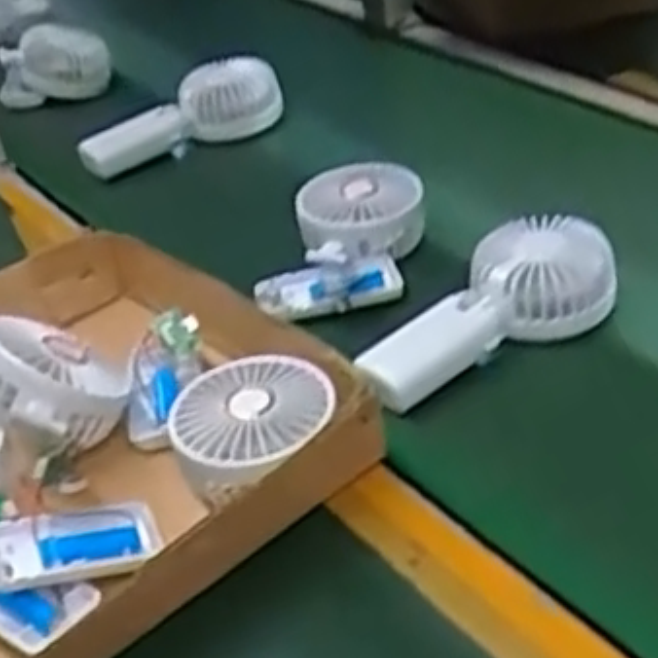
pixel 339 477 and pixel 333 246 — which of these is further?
pixel 333 246

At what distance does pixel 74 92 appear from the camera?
1.152 meters

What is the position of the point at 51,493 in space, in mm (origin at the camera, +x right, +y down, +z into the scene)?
(-139, 82, 563)

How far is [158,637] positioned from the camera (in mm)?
535

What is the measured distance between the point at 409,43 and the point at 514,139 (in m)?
0.264

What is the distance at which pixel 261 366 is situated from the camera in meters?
0.623

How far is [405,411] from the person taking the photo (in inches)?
26.09

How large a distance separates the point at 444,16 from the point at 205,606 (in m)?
0.776

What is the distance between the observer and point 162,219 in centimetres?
107.5

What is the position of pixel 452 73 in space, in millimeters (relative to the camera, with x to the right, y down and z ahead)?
(114, -236, 1086)

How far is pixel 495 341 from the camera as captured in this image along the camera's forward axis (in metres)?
0.698

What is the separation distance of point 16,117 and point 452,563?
2.678ft

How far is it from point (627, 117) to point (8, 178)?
0.530 metres

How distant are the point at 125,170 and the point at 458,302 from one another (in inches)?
16.17

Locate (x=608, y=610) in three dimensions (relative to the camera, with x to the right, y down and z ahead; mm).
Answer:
(146, 148, 589)

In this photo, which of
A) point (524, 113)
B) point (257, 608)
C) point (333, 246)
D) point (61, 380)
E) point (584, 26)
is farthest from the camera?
point (584, 26)

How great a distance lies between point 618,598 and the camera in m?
0.587

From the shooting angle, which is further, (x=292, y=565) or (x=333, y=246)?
(x=333, y=246)

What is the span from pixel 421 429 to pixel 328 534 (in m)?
0.113

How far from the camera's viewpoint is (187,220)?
3.563ft

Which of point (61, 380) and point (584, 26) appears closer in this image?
point (61, 380)

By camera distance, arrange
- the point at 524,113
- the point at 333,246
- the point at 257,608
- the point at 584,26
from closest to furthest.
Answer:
the point at 257,608 → the point at 333,246 → the point at 524,113 → the point at 584,26

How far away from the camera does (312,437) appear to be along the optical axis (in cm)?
56.6
